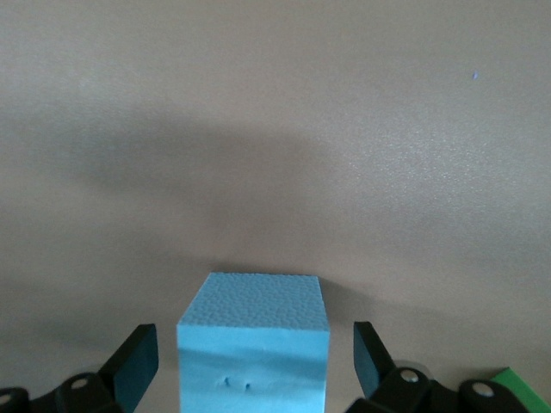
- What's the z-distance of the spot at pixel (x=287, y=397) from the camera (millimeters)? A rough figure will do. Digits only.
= 131
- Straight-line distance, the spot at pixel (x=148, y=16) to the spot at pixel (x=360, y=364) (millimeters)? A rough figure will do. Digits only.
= 191
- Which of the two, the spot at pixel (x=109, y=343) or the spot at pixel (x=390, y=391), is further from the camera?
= spot at pixel (x=109, y=343)
